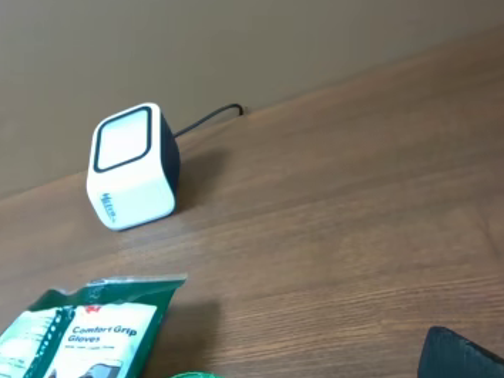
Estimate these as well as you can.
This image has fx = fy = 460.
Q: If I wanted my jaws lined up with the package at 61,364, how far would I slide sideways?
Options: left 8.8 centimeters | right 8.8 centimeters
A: left 8.8 centimeters
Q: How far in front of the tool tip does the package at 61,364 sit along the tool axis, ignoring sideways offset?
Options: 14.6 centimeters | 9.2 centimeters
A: 14.6 centimeters
